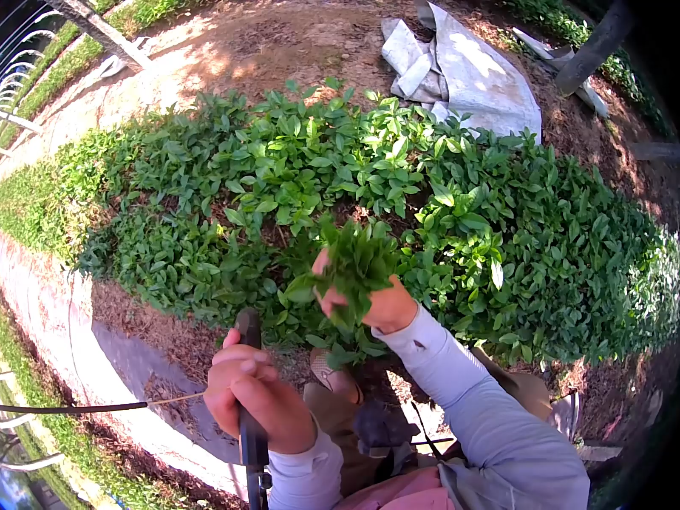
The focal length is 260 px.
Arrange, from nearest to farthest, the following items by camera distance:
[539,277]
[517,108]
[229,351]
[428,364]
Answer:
[229,351], [428,364], [539,277], [517,108]

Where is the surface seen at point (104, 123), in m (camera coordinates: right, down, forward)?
(-1.303, -0.761, 0.871)

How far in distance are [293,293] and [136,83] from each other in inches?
60.15

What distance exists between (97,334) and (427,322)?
1366 millimetres

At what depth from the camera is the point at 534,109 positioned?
0.647 m

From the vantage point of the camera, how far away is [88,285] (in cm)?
88.7

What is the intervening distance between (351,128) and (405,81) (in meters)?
0.339

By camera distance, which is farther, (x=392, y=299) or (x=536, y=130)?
(x=536, y=130)

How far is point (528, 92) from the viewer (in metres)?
0.651

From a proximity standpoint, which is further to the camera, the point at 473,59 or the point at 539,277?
the point at 473,59

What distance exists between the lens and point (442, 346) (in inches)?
11.79

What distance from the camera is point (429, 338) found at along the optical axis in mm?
290

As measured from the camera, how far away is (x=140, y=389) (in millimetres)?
720

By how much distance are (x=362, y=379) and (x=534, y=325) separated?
538 millimetres

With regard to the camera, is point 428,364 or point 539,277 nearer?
point 428,364

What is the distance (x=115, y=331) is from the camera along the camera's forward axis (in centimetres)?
81.0

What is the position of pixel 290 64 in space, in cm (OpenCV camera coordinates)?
(-16.2, -70.9, 76.6)

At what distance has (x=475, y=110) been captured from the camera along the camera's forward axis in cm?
68.0

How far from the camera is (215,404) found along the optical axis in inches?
5.73

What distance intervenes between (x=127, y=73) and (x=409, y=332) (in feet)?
6.047

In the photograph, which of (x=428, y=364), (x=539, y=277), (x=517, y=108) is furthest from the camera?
(x=517, y=108)

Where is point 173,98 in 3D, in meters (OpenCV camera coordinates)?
(-0.703, -0.693, 0.813)

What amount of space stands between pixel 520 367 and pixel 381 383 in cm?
55.1
